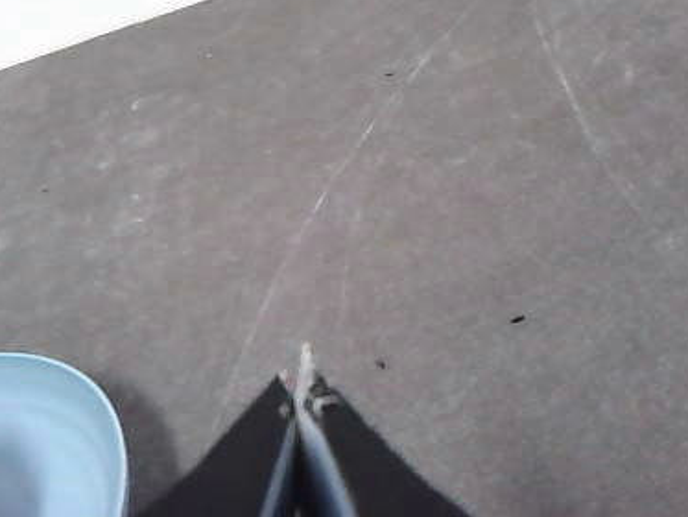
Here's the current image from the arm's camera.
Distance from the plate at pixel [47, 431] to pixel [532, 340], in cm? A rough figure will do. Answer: ~19 cm
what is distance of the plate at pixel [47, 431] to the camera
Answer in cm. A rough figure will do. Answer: ~32 cm
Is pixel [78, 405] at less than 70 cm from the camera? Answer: yep
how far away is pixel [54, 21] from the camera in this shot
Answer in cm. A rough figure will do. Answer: ~73 cm
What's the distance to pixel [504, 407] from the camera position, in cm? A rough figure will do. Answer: ~28 cm
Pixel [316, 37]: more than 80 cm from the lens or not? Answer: nope
